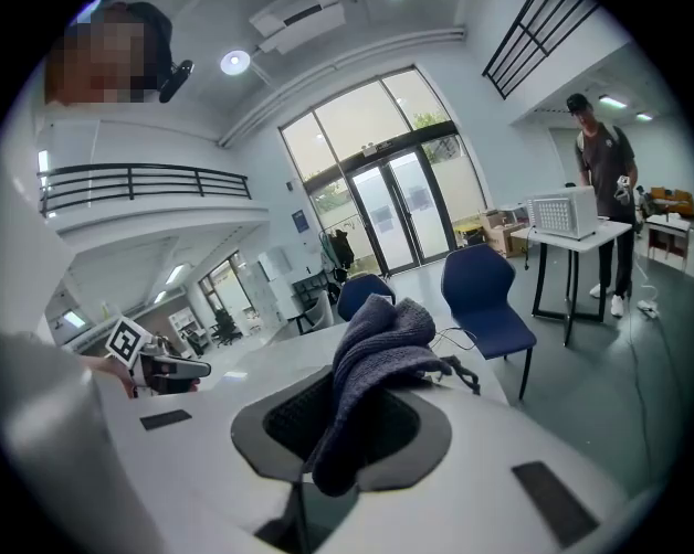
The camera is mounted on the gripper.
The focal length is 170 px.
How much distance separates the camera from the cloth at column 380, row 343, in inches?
approximately 3.4 in
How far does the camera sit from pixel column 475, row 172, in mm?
approximately 2636 mm
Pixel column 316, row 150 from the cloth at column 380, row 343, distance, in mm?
approximately 4261 mm
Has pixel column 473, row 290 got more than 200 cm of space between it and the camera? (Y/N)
N
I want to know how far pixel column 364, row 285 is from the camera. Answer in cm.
approximately 124.3 cm
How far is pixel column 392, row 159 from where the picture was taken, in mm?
approximately 3037 mm
